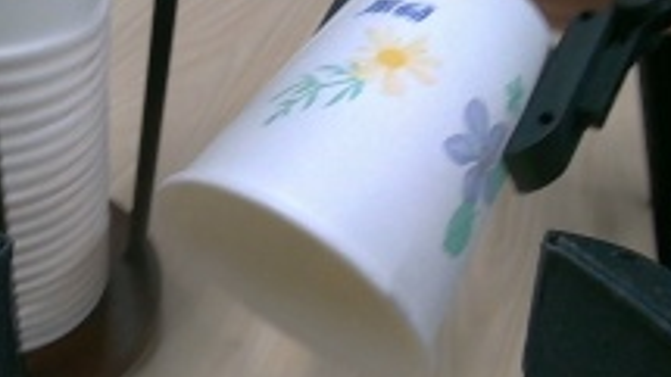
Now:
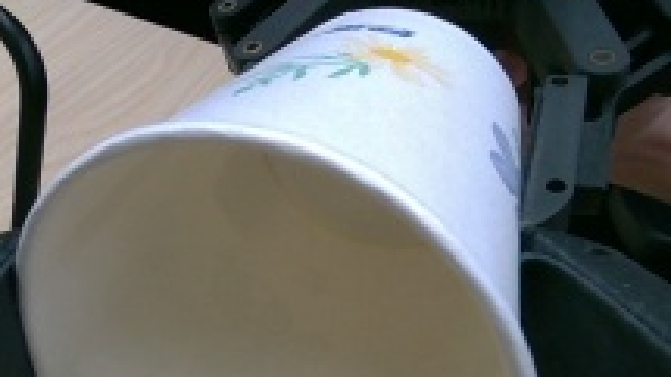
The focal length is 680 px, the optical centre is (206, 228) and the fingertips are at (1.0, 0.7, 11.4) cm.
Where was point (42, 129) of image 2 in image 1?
[171, 24]
